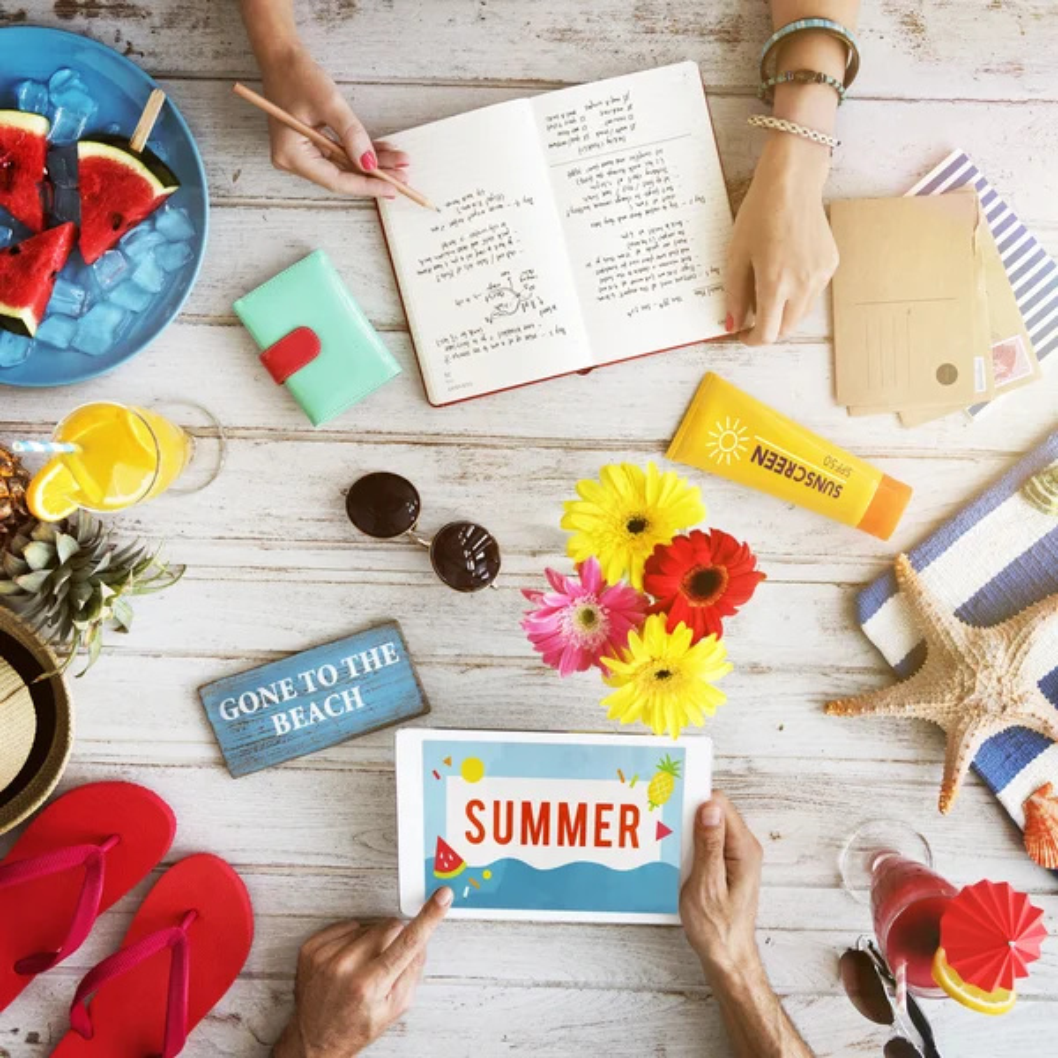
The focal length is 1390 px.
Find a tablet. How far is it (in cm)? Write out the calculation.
Position in the image: (549, 824)
Endpoints: (401, 820), (690, 824)
Span in pixels = √((690 - 401)² + (824 - 820)²) = 289 px
True span ≈ 21.3 cm
Depth = focal length × true span / span in pixels = 1390 × 21.3 / 289 = 102.4 cm
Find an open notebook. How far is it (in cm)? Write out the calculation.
Position in the image: (561, 231)
Endpoints: (409, 323), (713, 147)
Span in pixels = √((713 - 409)² + (323 - 147)²) = 351 px
True span ≈ 24.8 cm
Depth = focal length × true span / span in pixels = 1390 × 24.8 / 351 = 98.2 cm
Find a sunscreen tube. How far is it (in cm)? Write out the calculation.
Position in the image: (785, 459)
Endpoints: (686, 415), (901, 515)
Span in pixels = √((901 - 686)² + (515 - 415)²) = 237 px
True span ≈ 16.9 cm
Depth = focal length × true span / span in pixels = 1390 × 16.9 / 237 = 99.1 cm
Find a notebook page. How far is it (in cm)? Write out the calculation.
Position in the image: (484, 256)
Endpoints: (466, 115), (501, 387)
Span in pixels = √((501 - 466)² + (387 - 115)²) = 274 px
True span ≈ 19.4 cm
Depth = focal length × true span / span in pixels = 1390 × 19.4 / 274 = 98.4 cm
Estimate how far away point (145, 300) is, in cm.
97.0
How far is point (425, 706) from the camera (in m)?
1.024
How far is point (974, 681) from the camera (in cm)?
96.1
